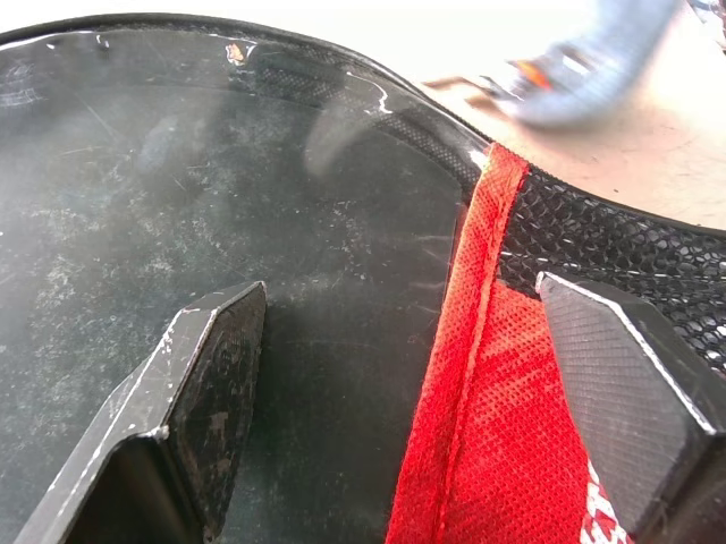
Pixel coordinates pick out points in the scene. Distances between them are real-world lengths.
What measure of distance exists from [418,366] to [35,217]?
10.4 centimetres

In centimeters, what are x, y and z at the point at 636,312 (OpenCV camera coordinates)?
(4.7, 0.6, 7.6)

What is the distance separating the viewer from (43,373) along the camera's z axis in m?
0.088

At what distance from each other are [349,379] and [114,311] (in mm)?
57

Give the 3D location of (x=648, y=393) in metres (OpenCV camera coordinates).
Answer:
(0.043, 0.018, 0.067)

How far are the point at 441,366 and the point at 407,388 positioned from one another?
0.040 feet

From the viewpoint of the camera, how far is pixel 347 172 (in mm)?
132

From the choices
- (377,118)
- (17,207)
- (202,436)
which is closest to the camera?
(202,436)

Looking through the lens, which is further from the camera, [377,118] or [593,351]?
[377,118]

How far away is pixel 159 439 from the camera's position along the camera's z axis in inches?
2.21

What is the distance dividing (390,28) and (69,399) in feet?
0.514

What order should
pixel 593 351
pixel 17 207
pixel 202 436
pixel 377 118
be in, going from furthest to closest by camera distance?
pixel 377 118
pixel 17 207
pixel 593 351
pixel 202 436

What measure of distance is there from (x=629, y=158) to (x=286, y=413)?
143mm

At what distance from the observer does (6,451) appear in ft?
0.267

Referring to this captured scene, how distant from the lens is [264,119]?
14.0 cm

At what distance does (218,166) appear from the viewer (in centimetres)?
12.8

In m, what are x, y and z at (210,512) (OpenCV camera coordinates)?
(-0.024, 0.037, 0.068)

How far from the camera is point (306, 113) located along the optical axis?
0.143 metres

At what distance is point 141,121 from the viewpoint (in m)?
0.134

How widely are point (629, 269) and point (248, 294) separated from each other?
10.5cm

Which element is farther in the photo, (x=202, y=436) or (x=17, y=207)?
(x=17, y=207)

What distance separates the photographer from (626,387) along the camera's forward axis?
7.6cm

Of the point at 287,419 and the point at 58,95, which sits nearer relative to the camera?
the point at 287,419
